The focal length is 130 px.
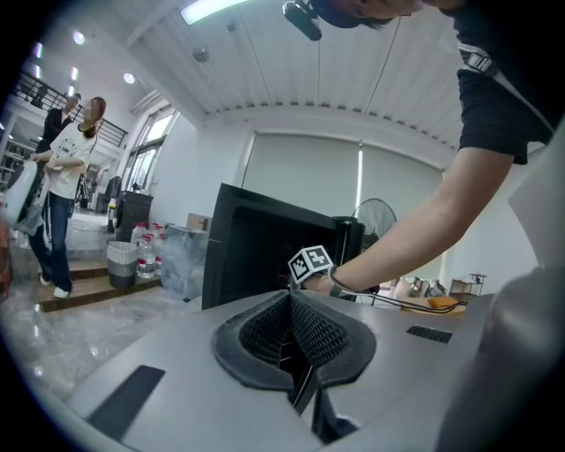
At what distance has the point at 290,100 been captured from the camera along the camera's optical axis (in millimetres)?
1564

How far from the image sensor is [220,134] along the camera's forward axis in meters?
1.913

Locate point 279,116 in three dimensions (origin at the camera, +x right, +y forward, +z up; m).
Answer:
(-0.093, 1.708, 1.636)

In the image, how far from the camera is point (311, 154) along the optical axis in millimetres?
1855

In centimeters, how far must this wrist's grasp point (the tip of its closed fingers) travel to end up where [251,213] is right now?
21.2

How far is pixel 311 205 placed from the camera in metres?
1.806

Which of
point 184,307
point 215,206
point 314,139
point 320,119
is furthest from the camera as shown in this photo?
point 314,139

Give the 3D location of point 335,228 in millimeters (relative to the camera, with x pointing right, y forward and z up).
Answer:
(150, 385, -11)

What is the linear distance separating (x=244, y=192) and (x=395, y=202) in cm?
218.0

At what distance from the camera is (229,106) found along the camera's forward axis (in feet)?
5.756

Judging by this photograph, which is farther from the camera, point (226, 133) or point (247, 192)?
point (226, 133)

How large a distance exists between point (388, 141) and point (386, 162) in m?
0.335

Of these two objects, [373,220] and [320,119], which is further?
[320,119]

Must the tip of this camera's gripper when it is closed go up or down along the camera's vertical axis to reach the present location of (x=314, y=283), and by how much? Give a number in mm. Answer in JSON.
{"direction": "down", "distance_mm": 88}

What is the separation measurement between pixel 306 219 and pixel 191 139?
3.044m

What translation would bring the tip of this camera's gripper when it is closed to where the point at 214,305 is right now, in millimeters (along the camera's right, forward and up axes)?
(-145, 109, -105)

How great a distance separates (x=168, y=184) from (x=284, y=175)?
2.250 meters

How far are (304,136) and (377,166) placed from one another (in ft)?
4.022

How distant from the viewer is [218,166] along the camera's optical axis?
1.847 metres

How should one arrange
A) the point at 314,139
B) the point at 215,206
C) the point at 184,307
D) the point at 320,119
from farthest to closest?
1. the point at 314,139
2. the point at 320,119
3. the point at 184,307
4. the point at 215,206

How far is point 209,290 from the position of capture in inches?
8.55

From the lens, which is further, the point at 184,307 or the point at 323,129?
the point at 323,129

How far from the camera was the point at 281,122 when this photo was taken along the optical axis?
5.884ft

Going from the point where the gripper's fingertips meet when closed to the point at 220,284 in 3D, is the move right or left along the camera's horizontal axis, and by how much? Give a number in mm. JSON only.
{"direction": "left", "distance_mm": 131}

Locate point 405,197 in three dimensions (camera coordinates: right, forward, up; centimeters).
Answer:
(180.8, 159.3, 41.0)

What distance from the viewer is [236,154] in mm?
1817

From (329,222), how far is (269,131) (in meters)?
2.248
